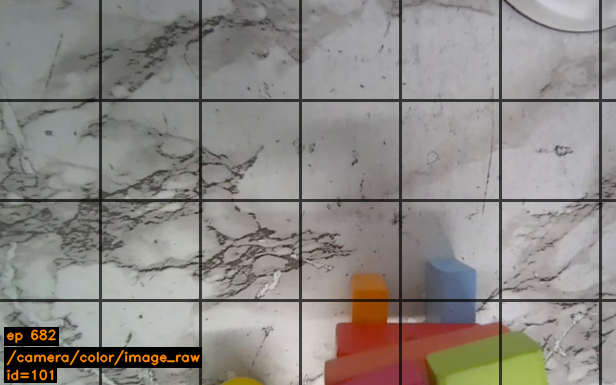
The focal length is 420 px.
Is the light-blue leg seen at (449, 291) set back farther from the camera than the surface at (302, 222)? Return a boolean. False
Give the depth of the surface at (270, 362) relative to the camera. 19.3 cm.
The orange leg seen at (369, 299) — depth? 16.2 cm.
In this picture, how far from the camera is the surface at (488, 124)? 18.6 cm.
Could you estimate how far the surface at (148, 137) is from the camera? 19.5 cm.
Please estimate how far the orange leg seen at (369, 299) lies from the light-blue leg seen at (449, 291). 3.3 cm.
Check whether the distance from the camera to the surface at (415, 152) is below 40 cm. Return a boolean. True
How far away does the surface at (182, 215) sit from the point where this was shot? 19.5 cm.
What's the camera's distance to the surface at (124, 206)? 19.6 cm.
